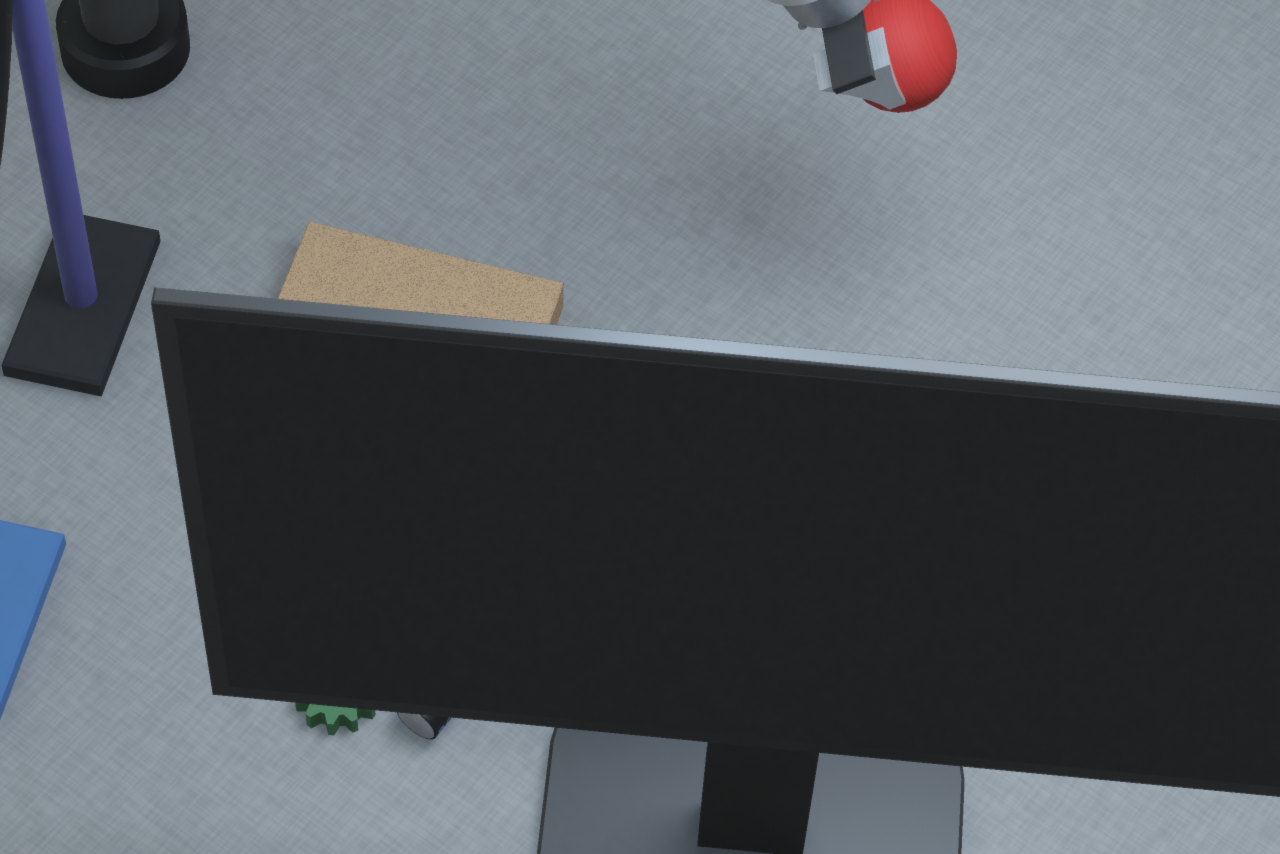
> Tell me the distance between the camera and the surface at <890, 779>. (in metres)
1.79
> How far is the surface at <8, 566> from where the picture was taken (metres)?
1.84
> Work out how far the surface at <989, 701> is from the camera's viewpoint. (in metres)
1.59
